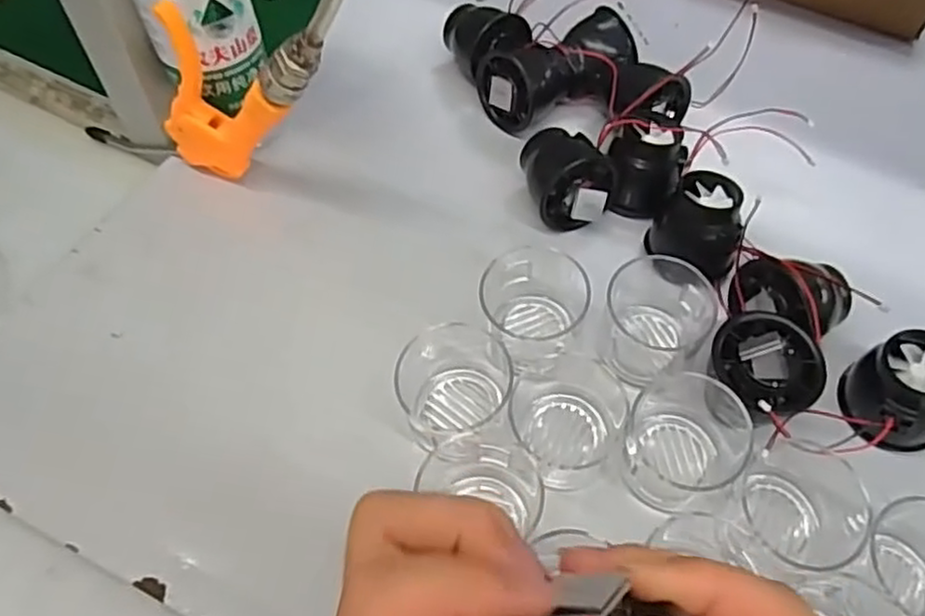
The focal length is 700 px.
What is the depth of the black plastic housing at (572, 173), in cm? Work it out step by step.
Edges: (561, 128), (561, 232)
True span ≈ 6.9 cm
Span in the image = 232 − 128 = 104 px
Depth = focal length × true span ÷ span in the image = 700 × 6.9 ÷ 104 = 46.4 cm
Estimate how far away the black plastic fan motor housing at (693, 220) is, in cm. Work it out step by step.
Edges: (723, 175), (683, 261)
True span ≈ 6.0 cm
Span in the image = √((723 − 683)² + (261 − 175)²) = 95 px
Depth = focal length × true span ÷ span in the image = 700 × 6.0 ÷ 95 = 44.2 cm
